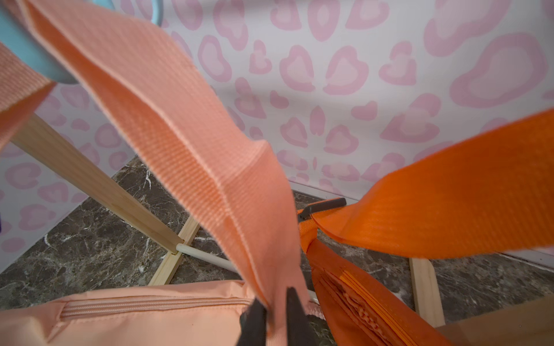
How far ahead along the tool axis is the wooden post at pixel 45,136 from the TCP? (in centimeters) Roughly 11.5 cm
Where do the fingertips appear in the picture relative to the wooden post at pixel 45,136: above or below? Below
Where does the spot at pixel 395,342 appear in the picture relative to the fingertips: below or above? Below
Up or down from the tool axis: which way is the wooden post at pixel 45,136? Up
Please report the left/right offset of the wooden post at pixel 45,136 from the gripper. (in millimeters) 223 mm to the left
